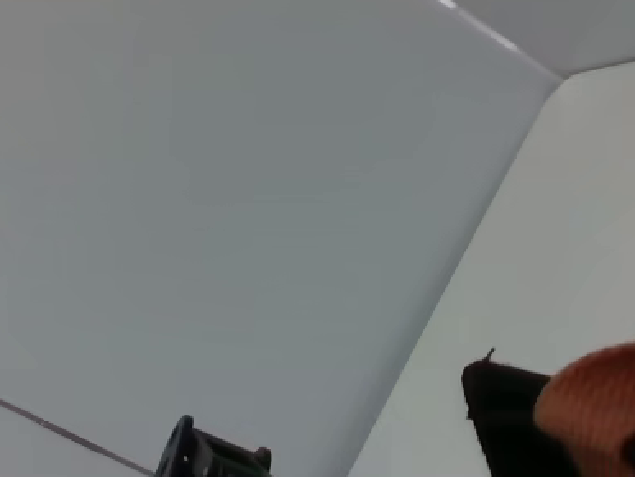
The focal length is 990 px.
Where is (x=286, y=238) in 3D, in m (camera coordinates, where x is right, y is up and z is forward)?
(-0.022, 0.000, 0.712)

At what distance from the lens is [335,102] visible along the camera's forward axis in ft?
2.355

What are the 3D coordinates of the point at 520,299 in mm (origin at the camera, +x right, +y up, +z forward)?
(134, -40, 663)

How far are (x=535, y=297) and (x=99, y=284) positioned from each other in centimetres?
28.8

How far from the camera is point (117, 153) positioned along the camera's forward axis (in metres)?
0.664

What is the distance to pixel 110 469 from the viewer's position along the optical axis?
0.673 m

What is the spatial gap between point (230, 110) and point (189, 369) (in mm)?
184

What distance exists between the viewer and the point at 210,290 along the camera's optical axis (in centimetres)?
69.4

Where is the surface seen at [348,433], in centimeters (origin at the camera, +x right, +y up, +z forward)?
(2.3, -14.5, 73.8)

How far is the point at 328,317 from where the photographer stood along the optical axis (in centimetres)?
72.7

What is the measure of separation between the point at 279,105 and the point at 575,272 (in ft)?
0.761

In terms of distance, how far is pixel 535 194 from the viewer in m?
0.719

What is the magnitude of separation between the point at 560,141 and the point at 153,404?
34.4 cm

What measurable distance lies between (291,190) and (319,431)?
0.178 m

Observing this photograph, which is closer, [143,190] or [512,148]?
[143,190]

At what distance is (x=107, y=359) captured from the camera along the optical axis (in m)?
0.669

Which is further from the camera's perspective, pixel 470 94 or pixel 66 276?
pixel 470 94

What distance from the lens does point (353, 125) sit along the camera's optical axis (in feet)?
2.376

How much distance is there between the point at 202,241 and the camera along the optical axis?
2.261 feet

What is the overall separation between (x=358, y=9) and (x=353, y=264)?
0.185 m

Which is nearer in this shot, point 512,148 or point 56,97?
point 56,97
